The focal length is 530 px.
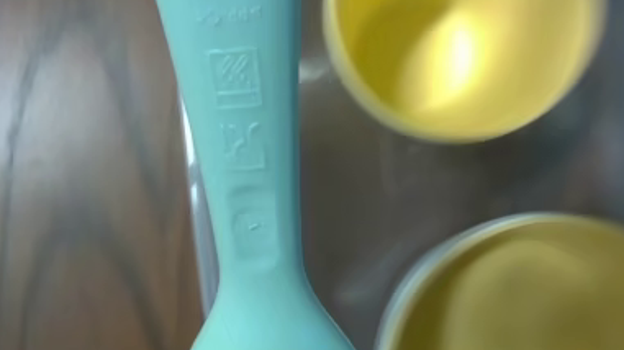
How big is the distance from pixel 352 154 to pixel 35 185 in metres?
0.146

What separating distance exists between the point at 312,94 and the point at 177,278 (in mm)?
104

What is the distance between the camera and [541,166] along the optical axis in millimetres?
250

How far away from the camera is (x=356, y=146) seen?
244mm

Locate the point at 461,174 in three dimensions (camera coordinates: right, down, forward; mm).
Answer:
(67, 0, 247)

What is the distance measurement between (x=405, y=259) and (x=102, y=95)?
157 millimetres

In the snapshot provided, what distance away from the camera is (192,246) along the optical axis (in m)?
0.240

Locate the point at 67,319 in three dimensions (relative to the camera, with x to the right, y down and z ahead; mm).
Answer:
(-115, 68, 237)

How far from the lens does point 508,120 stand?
0.158m

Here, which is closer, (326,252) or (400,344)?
(400,344)

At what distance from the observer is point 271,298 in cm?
8.0

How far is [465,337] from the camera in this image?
0.197 metres

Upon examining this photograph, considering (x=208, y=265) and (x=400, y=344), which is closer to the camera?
(x=400, y=344)

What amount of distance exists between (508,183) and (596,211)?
4.4cm

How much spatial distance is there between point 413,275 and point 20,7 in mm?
215

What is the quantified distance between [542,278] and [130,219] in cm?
17.2

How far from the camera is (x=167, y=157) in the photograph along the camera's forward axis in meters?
0.239

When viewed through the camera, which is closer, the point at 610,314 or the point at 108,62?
the point at 610,314

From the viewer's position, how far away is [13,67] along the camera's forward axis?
0.234m

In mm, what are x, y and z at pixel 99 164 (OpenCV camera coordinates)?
(-97, -5, 237)

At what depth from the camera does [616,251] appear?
18.2 centimetres
